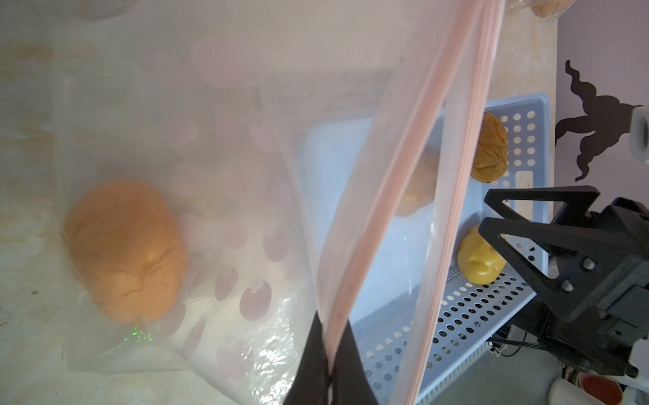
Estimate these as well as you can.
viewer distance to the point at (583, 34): 47 cm
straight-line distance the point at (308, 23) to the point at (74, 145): 21 cm
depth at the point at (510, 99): 29 cm
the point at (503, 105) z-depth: 30 cm
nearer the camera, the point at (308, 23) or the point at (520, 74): the point at (308, 23)
